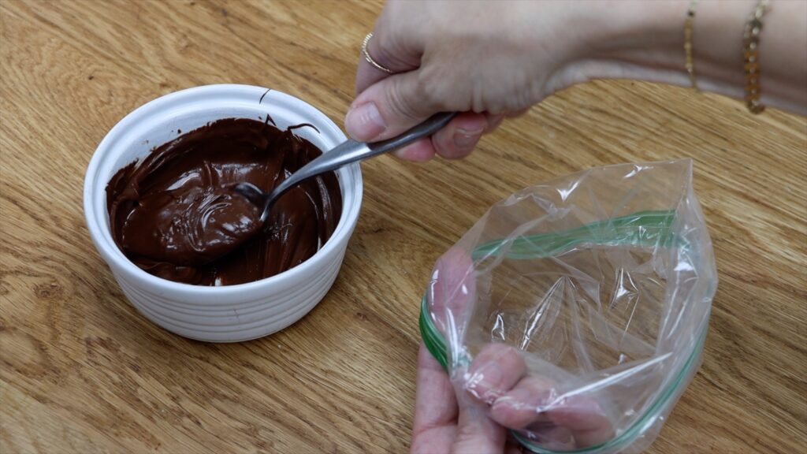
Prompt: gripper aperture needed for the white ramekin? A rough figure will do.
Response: Approx. 9 centimeters

